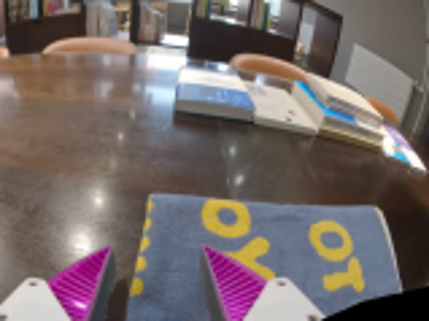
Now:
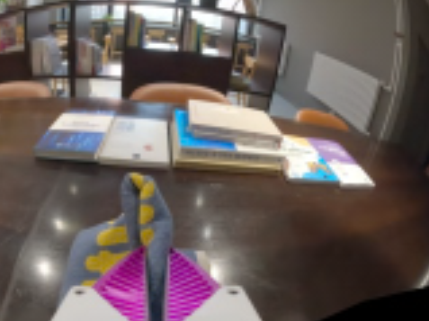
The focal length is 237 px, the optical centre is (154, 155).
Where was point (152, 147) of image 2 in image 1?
[294, 112]
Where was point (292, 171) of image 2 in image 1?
[385, 149]
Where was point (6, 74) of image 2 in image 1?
[56, 37]
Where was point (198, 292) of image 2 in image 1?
on the gripper
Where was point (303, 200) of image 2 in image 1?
[397, 175]
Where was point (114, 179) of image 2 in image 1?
[278, 140]
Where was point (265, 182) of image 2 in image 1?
[374, 156]
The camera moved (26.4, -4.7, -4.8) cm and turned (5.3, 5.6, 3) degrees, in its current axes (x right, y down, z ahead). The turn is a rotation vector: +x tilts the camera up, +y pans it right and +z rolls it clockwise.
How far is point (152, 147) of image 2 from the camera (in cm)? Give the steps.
In image 1: (294, 112)
Lens distortion: too large to triangulate
Depth by eye ≈ 53.6 cm
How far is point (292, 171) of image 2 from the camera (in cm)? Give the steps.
In image 1: (385, 149)
Lens distortion: too large to triangulate
Depth by eye ≈ 51.2 cm
